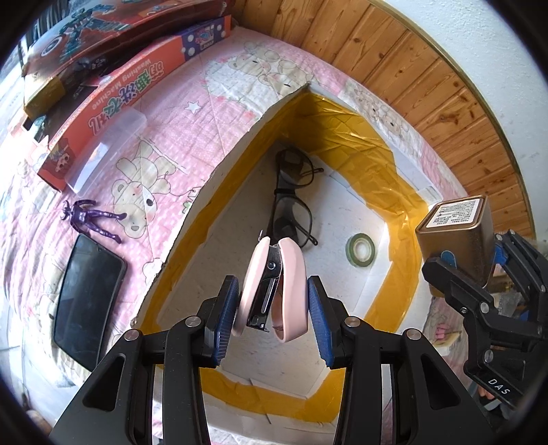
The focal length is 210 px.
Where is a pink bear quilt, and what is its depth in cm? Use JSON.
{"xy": [192, 126], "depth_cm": 26.3}
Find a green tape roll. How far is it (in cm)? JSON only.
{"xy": [360, 248], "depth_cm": 27.9}
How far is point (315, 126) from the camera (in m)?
0.230
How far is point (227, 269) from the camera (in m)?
0.233
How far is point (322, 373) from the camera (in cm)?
22.7
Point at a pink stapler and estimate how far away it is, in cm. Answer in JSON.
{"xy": [274, 291], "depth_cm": 10.6}
